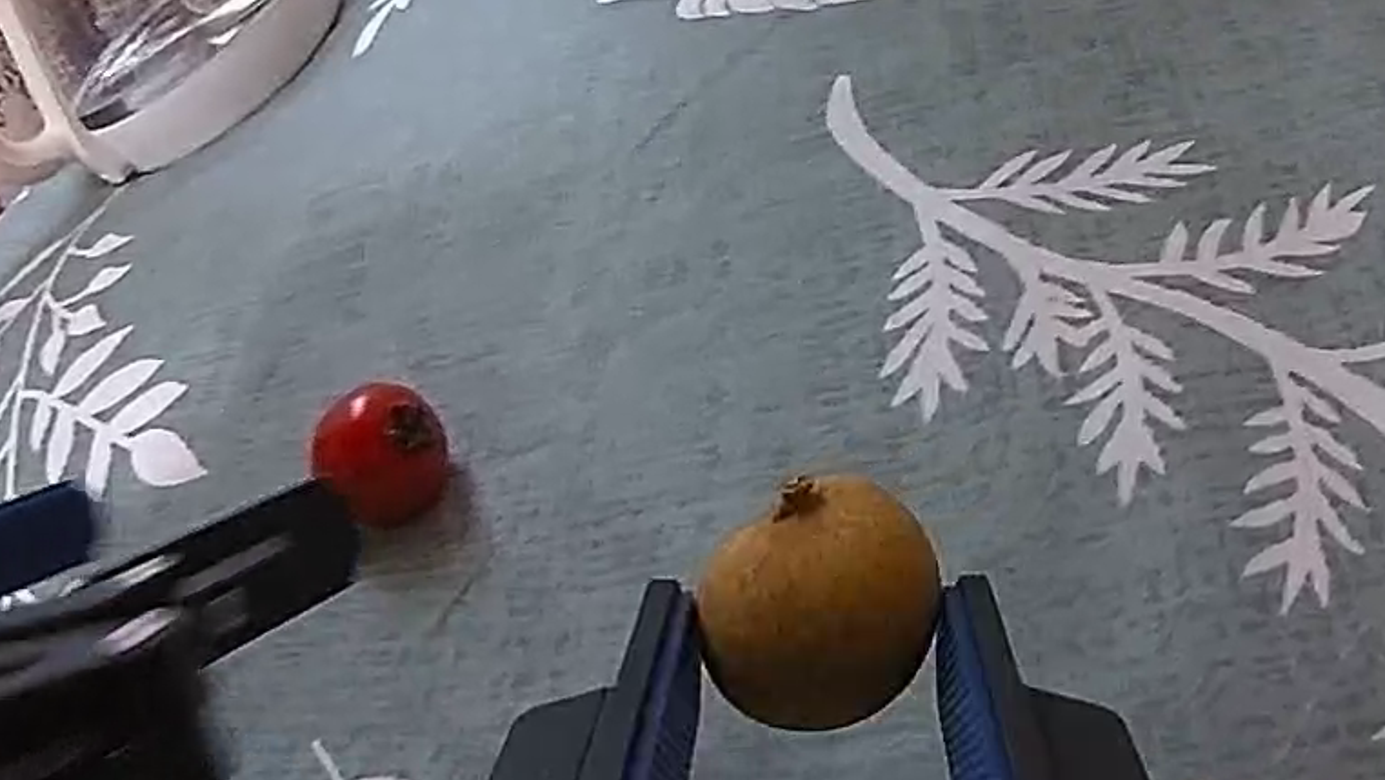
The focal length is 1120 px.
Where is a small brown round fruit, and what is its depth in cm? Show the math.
Pixel: (811, 600)
Opposite edges: (726, 693), (915, 520)
Apparent span = sqrt((915 - 726)**2 + (693 - 520)**2) = 256 px
Real span ~ 2.8 cm
Distance = focal length * real span / apparent span = 1120 * 2.8 / 256 = 12.2 cm
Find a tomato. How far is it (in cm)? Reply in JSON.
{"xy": [377, 444], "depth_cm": 21.2}
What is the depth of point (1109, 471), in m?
0.175
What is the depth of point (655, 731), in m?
0.094
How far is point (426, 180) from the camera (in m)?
0.320
